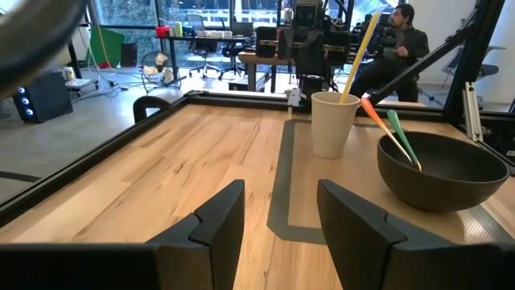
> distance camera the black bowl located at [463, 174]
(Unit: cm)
That's 37 cm.
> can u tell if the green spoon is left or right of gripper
I'd say right.
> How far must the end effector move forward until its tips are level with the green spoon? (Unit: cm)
31 cm from the fingertips.
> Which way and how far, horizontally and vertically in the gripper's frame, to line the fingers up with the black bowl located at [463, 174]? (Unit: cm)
Shift 28 cm to the right and 11 cm down.
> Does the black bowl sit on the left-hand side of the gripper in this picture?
no
